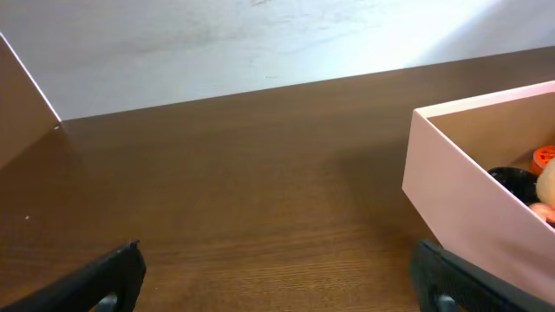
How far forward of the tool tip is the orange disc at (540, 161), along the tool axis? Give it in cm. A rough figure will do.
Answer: About 19 centimetres along the axis.
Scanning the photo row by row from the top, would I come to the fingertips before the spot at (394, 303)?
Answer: Yes.
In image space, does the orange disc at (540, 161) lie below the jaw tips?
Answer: No.
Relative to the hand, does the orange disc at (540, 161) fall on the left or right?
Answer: Right for the orange disc at (540, 161).
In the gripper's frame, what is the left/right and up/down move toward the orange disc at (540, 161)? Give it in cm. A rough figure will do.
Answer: Move 27 centimetres to the right and 6 centimetres down.
